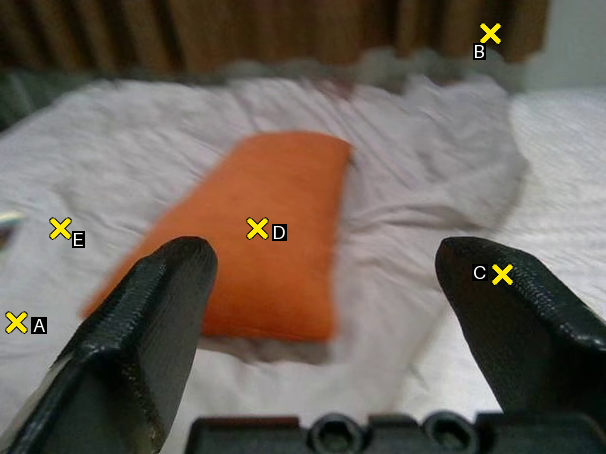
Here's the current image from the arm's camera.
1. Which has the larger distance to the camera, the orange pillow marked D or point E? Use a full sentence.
From the camera's viewpoint, the farther of the orange pillow marked D and point E is point E.
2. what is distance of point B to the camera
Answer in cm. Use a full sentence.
The distance between the lens and point B is 93.2 centimeters.
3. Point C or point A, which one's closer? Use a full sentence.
In the comparison between point A and point C, the closer to the camera is point C.
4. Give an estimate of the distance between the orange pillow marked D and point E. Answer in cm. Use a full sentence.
The estimated distance from point E to the orange pillow marked D is 43.2 centimeters.
